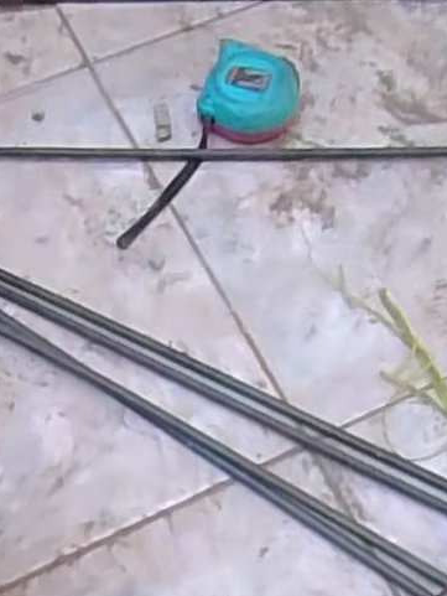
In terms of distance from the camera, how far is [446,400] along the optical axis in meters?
0.628

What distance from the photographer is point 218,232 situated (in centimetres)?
70.5

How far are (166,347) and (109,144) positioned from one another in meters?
0.201

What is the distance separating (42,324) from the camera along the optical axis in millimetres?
662

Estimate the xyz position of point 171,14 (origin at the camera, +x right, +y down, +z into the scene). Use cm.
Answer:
(-4.8, -26.0, 83.9)

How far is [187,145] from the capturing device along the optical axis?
749 millimetres

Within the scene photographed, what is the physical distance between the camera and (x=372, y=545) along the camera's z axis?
22.49 inches

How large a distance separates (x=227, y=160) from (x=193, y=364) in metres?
0.194

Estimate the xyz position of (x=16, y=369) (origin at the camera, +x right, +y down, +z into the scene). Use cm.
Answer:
(-14.9, 5.2, 64.2)

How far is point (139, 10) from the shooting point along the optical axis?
842 mm

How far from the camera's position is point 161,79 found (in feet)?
2.595

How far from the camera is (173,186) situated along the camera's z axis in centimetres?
72.9

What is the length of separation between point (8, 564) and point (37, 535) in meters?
0.026

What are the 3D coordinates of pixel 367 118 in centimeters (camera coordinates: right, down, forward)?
(12.0, -15.0, 76.5)

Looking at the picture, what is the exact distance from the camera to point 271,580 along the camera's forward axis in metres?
0.560

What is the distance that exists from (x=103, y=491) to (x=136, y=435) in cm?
4.4
